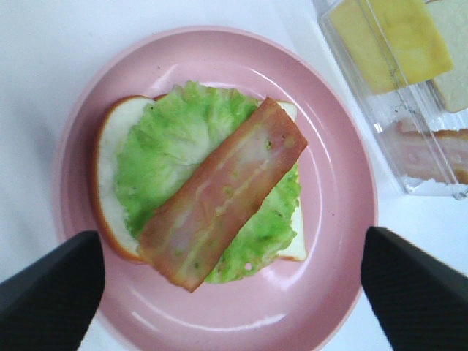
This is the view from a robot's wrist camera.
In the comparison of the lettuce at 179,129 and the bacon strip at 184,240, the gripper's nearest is the bacon strip.
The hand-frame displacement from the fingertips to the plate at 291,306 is 4 centimeters right, 11 centimeters down and 9 centimeters forward.
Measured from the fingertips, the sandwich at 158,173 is 9 centimeters away.
